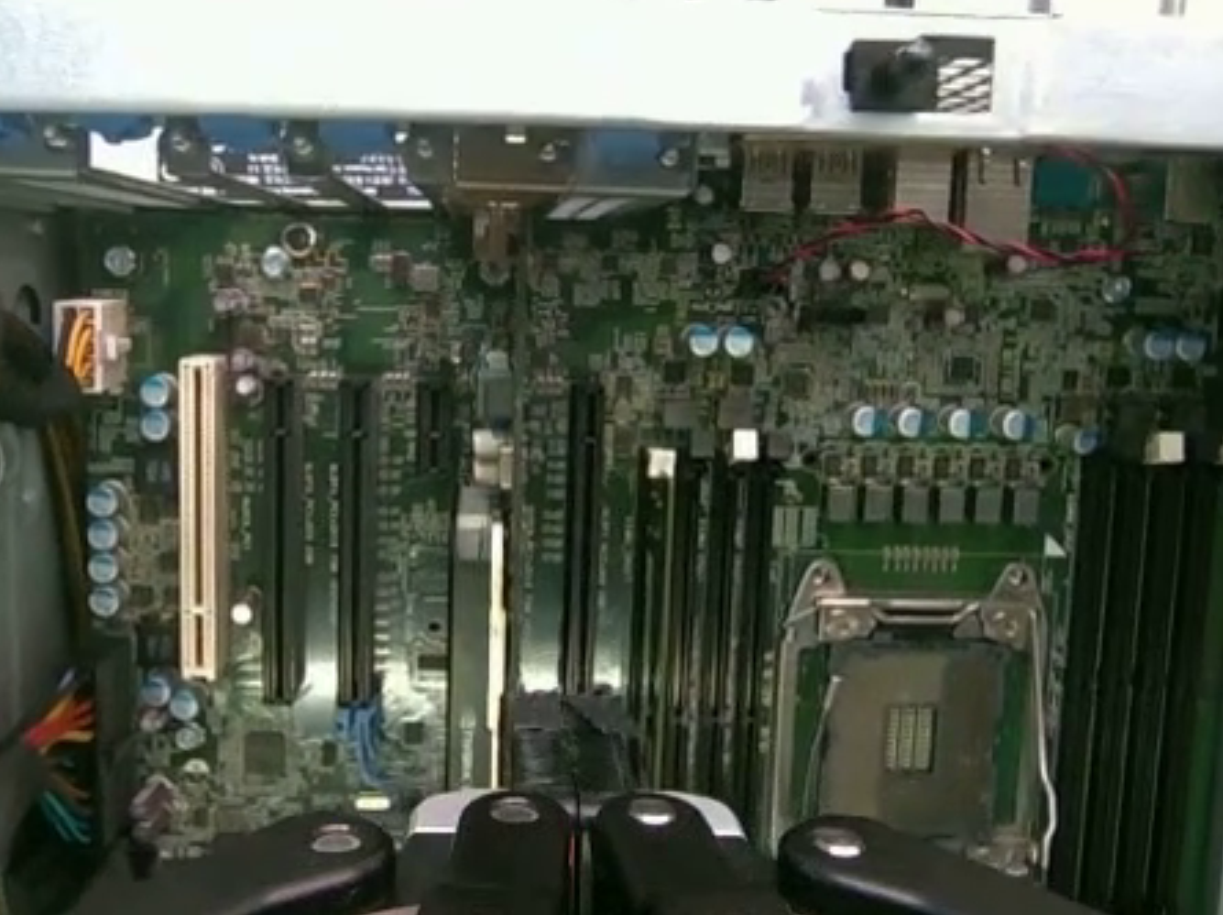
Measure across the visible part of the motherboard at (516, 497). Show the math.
True size ≈ 27.3 cm
Endpoints: (91, 488), (1080, 511)
Size in the image = √((1080 - 91)² + (511 - 488)²) = 989 px
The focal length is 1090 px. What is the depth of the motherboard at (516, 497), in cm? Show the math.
Distance = focal length · true size / size in the image = 1090 · 27.3 / 989 = 30.1 cm
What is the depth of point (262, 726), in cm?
30.2
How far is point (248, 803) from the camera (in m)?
0.304
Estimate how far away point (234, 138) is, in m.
0.171
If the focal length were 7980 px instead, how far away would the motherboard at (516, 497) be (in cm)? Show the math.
Distance = focal length · true size / size in the image = 7980 · 27.3 / 989 = 220.3 cm
